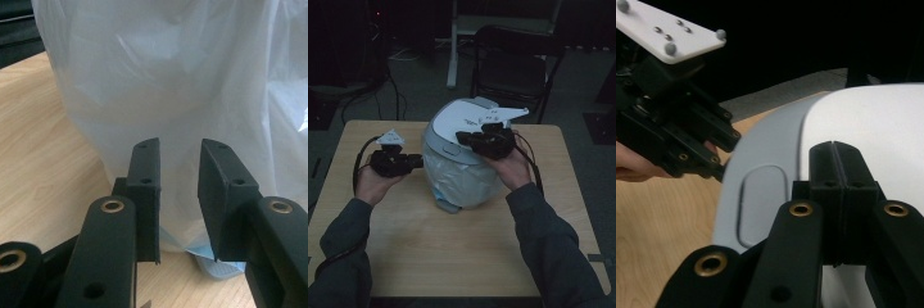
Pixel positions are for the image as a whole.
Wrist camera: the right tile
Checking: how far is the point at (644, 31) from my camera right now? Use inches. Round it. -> 7 inches
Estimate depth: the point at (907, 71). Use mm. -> 1350 millimetres
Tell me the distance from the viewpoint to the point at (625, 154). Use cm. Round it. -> 23 centimetres
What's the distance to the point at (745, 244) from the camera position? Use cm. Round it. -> 9 centimetres
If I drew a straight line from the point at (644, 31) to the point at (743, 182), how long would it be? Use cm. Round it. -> 12 centimetres
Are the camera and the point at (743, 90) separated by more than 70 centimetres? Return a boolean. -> True
